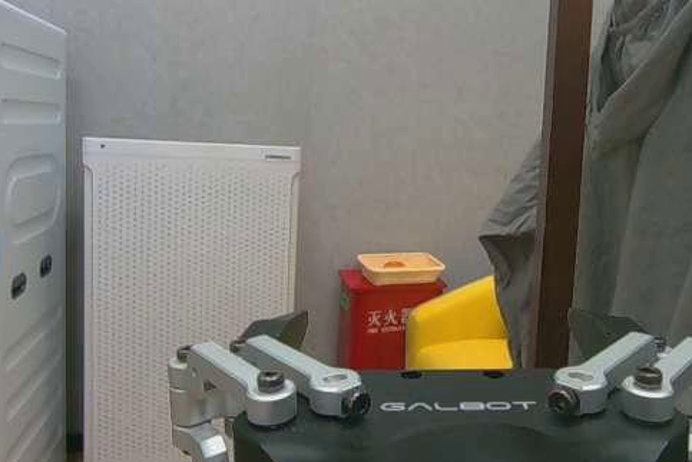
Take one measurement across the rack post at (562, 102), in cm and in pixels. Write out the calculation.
Real size ≈ 4.9 cm
Edges: (545, 101), (585, 104)
Apparent size = sqrt((585 - 545)^2 + (104 - 101)^2) = 40 px
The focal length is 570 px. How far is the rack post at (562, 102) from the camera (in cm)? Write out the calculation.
Depth = focal length * real size / apparent size = 570 * 4.9 / 40 = 69.8 cm
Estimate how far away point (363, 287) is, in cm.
183.4
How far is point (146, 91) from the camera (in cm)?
180.7
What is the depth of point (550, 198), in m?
0.69
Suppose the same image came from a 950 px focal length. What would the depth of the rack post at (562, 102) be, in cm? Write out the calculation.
Depth = focal length * real size / apparent size = 950 * 4.9 / 40 = 116.4 cm
